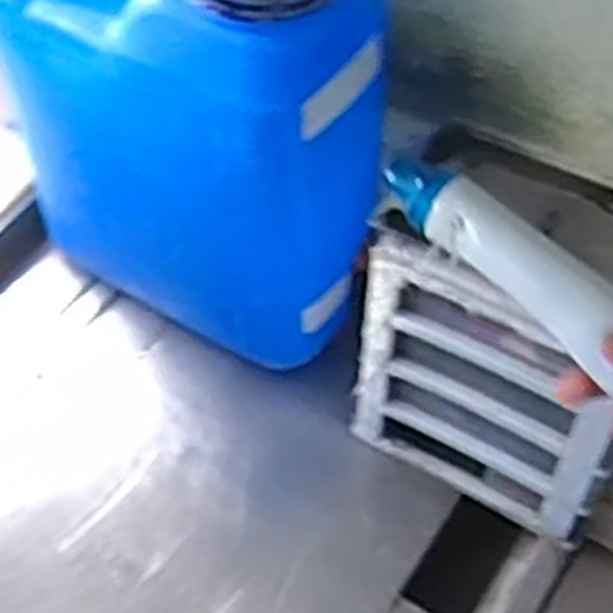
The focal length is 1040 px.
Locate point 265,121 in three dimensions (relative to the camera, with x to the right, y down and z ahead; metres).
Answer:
(-0.029, -0.130, 0.730)

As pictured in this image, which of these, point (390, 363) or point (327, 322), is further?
point (327, 322)

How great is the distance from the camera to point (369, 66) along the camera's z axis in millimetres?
796

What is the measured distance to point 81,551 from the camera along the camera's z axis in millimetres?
889

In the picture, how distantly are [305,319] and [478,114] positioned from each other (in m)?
0.240

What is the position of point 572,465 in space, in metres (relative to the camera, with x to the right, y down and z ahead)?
(0.200, 0.120, 0.794)

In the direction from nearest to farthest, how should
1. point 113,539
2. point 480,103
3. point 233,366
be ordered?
point 480,103 → point 113,539 → point 233,366

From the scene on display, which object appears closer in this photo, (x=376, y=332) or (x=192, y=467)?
(x=376, y=332)

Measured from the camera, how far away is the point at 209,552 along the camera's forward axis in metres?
0.876

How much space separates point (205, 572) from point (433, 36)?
46.4 cm

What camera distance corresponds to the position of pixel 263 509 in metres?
0.900

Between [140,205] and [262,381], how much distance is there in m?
0.226

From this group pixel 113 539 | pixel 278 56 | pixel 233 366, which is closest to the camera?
pixel 278 56

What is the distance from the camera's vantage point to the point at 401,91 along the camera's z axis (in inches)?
32.64

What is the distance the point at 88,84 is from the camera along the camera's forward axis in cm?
77.8

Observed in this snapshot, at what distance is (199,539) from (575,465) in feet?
1.033

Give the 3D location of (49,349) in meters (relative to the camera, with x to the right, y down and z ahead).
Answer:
(-0.260, 0.043, 1.049)

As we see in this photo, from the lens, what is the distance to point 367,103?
827mm

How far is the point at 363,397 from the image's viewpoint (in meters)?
0.893

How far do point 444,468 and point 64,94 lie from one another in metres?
0.445

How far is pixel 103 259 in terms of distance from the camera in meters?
0.978

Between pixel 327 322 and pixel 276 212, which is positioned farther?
pixel 327 322
